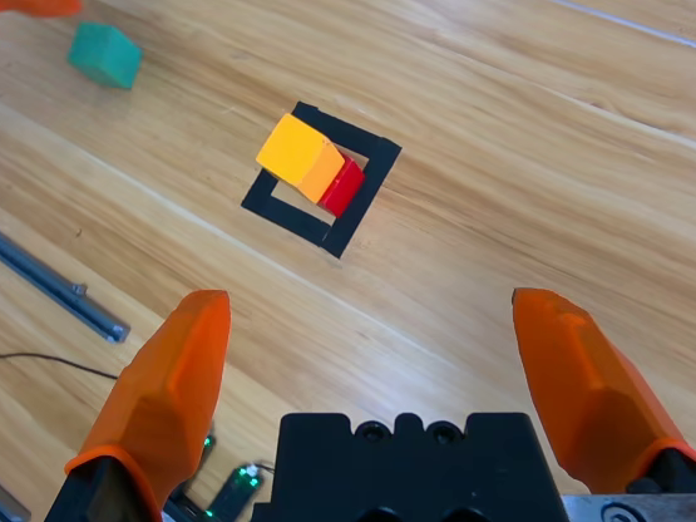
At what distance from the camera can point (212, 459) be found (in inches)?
15.45

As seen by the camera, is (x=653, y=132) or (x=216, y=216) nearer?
(x=653, y=132)

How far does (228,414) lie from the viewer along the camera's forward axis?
1.298 ft

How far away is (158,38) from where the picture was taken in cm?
47.7

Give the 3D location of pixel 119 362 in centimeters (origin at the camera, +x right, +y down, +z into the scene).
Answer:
(-20.1, 8.9, 42.9)

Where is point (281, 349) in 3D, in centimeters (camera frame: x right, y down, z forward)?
(-5.3, 7.1, 39.4)

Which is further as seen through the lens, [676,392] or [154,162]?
[154,162]

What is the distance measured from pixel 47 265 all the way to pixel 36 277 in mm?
21

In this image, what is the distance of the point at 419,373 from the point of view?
1.192ft

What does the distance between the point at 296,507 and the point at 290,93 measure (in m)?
0.406

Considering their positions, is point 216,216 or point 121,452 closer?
point 121,452

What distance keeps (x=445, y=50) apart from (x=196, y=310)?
1.148ft

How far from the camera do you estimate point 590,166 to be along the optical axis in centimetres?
35.6

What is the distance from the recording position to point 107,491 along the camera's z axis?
0.080m

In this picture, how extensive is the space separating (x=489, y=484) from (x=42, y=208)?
1.725 ft

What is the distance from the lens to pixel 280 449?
0.251ft

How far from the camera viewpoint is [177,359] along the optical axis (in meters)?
0.106

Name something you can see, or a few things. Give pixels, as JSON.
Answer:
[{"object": "thin cable", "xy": [25, 355]}]
